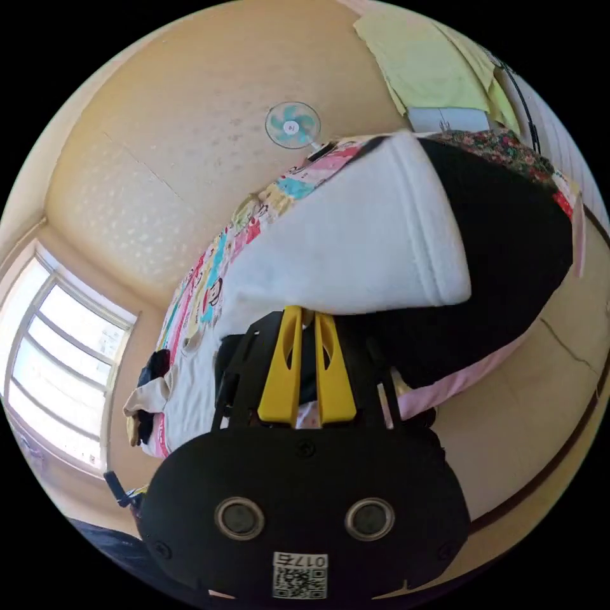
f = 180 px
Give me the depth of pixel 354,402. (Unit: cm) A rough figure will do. Its depth is about 6 centimeters.
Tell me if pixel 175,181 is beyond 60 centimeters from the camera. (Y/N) Y
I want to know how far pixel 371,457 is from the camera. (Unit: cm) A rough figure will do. Close to 4 centimeters.
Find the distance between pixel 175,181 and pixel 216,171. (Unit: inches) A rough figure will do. That's roughly 14 inches.
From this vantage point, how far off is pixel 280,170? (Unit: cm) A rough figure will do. Estimated at 114 centimeters.
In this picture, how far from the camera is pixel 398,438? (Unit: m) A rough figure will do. About 0.05 meters from the camera.
